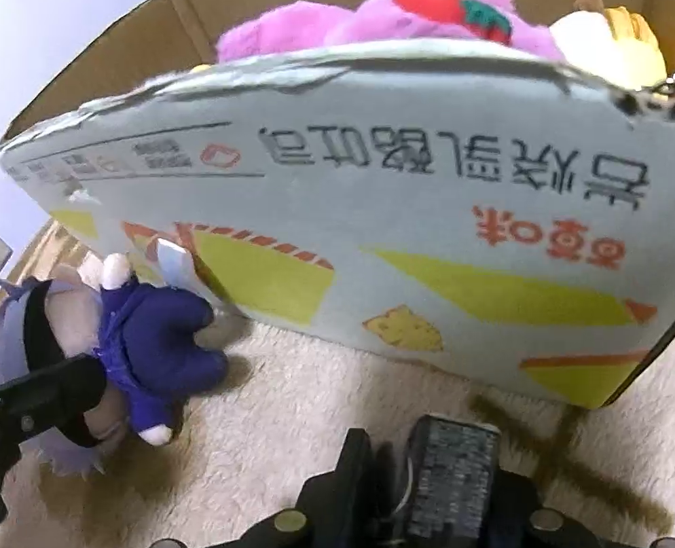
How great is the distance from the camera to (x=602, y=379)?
89 millimetres

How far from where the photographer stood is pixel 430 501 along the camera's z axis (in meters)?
0.077

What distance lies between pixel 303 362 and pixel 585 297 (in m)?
0.100

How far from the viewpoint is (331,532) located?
0.073m

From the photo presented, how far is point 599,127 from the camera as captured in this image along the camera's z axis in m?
0.041

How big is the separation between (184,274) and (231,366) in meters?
0.042

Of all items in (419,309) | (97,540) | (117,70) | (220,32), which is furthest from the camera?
(220,32)

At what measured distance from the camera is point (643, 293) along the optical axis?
0.059 metres

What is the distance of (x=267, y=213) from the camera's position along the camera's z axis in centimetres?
8.7

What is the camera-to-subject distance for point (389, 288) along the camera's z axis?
0.093m

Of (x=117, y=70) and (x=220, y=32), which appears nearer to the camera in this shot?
(x=117, y=70)

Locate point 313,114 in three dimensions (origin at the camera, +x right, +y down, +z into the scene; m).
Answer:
(-0.004, -0.024, 0.060)

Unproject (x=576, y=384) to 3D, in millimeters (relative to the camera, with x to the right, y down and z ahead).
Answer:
(63, 29, 96)

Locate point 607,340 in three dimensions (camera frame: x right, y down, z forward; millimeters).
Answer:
(57, 13, 75)

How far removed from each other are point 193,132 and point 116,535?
0.473 ft

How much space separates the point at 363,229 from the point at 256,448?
0.089 m

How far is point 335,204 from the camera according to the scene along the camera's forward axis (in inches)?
3.00

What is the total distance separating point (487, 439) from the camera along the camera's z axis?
0.084 metres

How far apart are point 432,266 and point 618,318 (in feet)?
0.127

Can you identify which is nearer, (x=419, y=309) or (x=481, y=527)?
(x=481, y=527)

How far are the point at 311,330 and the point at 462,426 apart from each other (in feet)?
0.209

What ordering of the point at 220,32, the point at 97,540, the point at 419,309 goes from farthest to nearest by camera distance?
the point at 220,32
the point at 97,540
the point at 419,309
